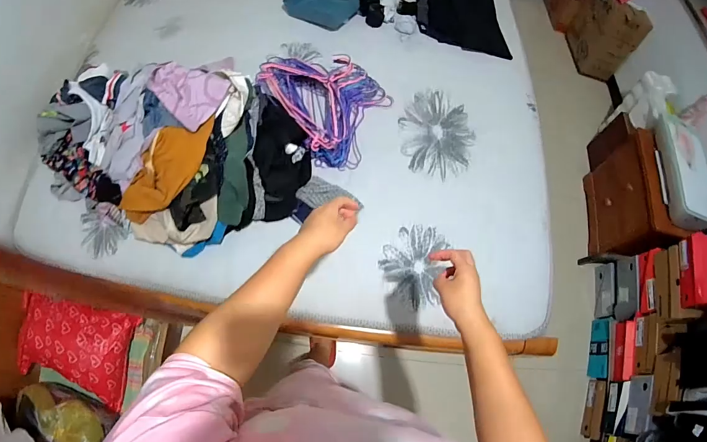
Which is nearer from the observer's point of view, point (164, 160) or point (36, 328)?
point (164, 160)

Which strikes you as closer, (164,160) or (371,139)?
(164,160)

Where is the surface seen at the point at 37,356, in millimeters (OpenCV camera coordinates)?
(-1132, 500, 961)

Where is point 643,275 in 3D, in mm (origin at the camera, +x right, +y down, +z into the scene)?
(1202, 204, 1206)

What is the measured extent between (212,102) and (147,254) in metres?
0.48

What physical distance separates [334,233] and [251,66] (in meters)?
0.88

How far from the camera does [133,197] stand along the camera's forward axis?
0.92 metres

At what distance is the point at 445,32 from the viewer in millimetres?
1262

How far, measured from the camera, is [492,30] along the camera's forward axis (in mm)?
1267

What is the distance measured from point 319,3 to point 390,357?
4.573 feet

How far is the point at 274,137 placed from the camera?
3.110 ft

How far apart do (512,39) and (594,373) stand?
140.4 centimetres

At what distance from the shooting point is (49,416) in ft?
2.85

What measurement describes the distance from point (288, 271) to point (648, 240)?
149.2cm

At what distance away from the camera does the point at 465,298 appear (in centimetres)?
51.4

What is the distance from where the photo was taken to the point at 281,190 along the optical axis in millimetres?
980

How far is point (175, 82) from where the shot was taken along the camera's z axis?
2.593 ft

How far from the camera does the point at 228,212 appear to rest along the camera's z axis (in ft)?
2.99

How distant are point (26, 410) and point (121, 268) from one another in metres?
0.74

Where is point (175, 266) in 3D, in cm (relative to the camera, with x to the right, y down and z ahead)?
(-49.0, 12.5, 97.0)

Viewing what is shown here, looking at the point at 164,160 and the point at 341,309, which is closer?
the point at 164,160
